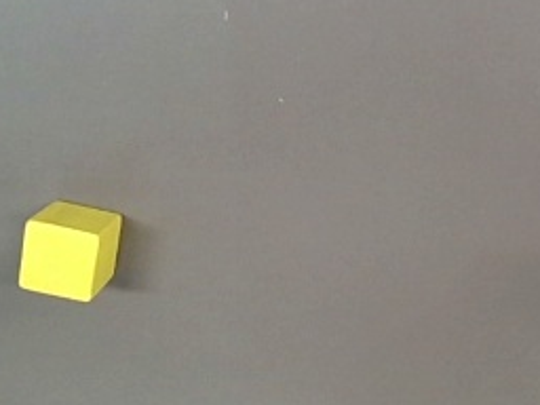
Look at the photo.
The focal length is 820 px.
Edge to edge, how wide is the yellow block?
a: 6 centimeters b: 3 centimeters
=> a
